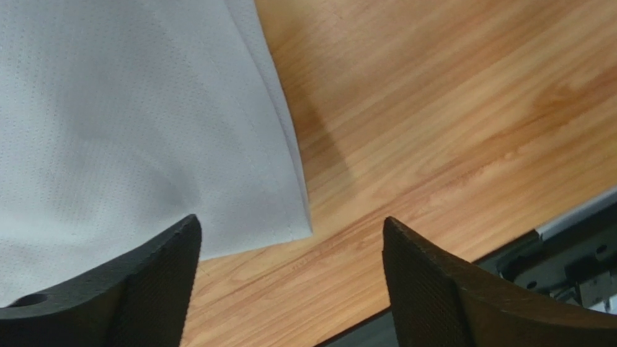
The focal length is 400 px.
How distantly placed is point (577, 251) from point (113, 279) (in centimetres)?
23.0

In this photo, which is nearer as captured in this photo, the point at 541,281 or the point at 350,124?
the point at 350,124

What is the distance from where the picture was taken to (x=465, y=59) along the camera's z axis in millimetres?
149

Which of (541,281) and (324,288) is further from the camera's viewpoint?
(541,281)

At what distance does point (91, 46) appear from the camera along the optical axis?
116 mm

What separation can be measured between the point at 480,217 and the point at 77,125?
179 millimetres

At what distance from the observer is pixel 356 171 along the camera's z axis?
0.544ft

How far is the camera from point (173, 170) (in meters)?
0.14

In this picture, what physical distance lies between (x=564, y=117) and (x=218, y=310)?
179 millimetres

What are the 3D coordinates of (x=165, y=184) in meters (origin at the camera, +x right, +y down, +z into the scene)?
(-0.053, 0.004, 0.148)

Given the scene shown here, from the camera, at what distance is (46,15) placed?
0.358ft

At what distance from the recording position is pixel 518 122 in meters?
0.17

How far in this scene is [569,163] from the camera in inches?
7.61

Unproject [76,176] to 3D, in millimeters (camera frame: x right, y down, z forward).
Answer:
(-82, 1, 138)

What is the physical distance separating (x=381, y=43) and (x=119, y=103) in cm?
8.9

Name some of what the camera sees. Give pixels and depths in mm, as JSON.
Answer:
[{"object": "white cloth", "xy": [77, 105], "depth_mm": 125}]

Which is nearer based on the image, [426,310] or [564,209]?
[426,310]

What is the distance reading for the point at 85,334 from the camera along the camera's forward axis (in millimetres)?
67
